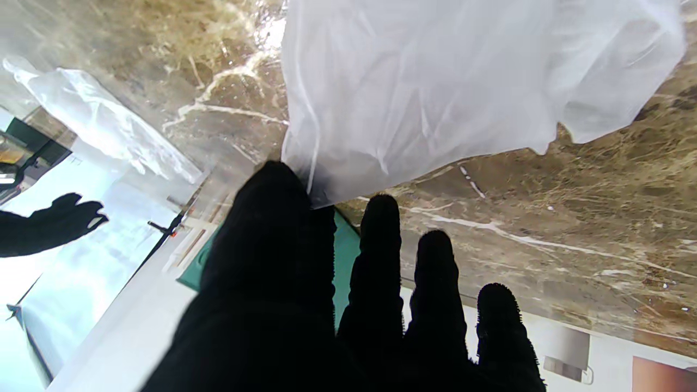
<question>i need the depth for the spot at pixel x=126, y=376
No need to be exact.</question>
<answer>approximately 81 centimetres</answer>
<question>Calculate the distance from the spot at pixel x=126, y=376 to the spot at pixel x=618, y=324. No need to be exact.</question>
<answer>approximately 110 centimetres</answer>
<question>For my depth test, please say which of the spot at pixel x=618, y=324 and the spot at pixel x=516, y=246 is the farther object.</question>
<answer>the spot at pixel x=618, y=324</answer>
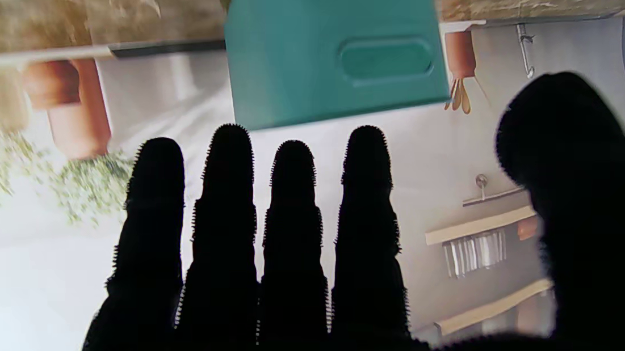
<question>i need the depth for the spot at pixel x=70, y=248
No need to be exact.</question>
<answer>approximately 49 centimetres</answer>
<question>Calculate the distance from the spot at pixel x=569, y=53 to the spot at pixel x=87, y=252. No need to be exact.</question>
<answer>approximately 112 centimetres</answer>
<question>For my depth test, please say which of the spot at pixel x=87, y=252 and the spot at pixel x=277, y=15 is the farther object.</question>
<answer>the spot at pixel x=87, y=252</answer>
